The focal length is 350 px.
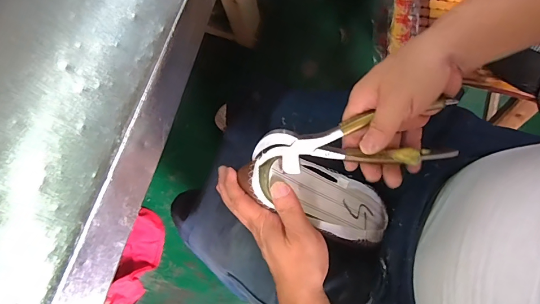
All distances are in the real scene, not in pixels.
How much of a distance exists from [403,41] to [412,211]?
30.9 centimetres

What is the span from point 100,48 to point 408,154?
0.329 metres

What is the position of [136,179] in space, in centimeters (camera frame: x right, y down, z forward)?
(-13.4, 2.7, 36.6)

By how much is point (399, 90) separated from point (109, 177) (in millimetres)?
279

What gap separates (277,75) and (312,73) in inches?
4.15

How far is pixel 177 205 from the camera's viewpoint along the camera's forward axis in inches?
25.23

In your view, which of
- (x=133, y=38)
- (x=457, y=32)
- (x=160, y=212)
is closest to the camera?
(x=457, y=32)

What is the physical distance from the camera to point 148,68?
357mm

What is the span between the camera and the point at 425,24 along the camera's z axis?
57.9 cm

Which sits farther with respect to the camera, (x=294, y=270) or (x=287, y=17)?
(x=287, y=17)

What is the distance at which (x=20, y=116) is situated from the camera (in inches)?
14.26

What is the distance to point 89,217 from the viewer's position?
33.8 centimetres

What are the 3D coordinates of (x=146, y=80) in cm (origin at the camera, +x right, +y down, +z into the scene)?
(-12.2, -7.2, 35.6)

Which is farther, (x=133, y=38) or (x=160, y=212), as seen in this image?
(x=160, y=212)

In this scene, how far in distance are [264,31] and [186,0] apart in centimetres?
69.6

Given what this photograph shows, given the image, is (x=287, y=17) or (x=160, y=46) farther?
(x=287, y=17)

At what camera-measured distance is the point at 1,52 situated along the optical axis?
0.370 metres

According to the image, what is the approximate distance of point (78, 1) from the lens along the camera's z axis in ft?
1.235

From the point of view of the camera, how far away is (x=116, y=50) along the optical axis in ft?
1.210

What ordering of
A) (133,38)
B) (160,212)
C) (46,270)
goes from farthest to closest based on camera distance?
(160,212)
(133,38)
(46,270)

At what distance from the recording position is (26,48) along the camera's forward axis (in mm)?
371

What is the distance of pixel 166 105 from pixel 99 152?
0.259 feet

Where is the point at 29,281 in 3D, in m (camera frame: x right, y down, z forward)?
(-0.215, 0.115, 0.333)
